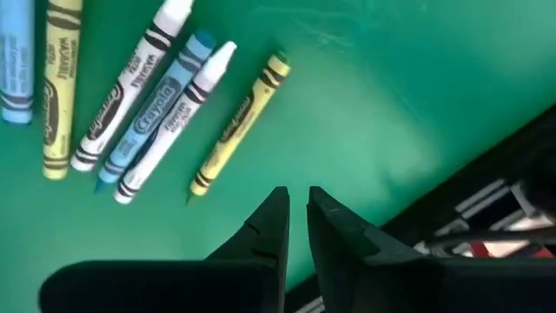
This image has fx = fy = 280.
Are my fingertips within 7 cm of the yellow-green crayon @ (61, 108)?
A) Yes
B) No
B
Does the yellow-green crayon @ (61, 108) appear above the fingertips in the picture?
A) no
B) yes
B
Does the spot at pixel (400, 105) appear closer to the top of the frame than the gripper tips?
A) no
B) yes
B
